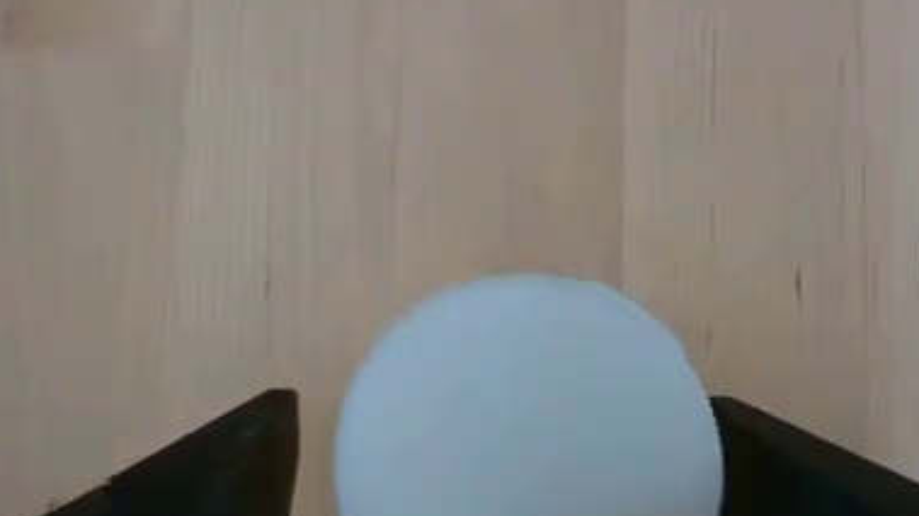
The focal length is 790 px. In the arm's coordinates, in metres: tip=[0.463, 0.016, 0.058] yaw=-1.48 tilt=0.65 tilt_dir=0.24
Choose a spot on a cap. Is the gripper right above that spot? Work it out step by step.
Cap: pixel (529, 468)
Spot straight below the gripper: (500, 435)
Error right in the image ≈ 0.004 m
Error up in the image ≈ -0.005 m
Image right, in the arm's axes = (cos(yaw), sin(yaw)) = (cos(-1.48), sin(-1.48)) = (0.091, -0.996)
Image up, in the arm's axes = (-sin(yaw), cos(yaw)) = (0.996, 0.091)
Move = error right · image right + error up · image up = 0.004 · (0.091, -0.996) + (-0.005) · (0.996, 0.091) = (-0.005, -0.004) m
New position = tip + move = (0.463, 0.016) + (-0.005, -0.004) = (0.458, 0.012) m
Distance to move = √((-0.005)² + (-0.004)²) = 0.006 m
Lined up (within 0.02 m)? 0.006 < 0.02, so yes
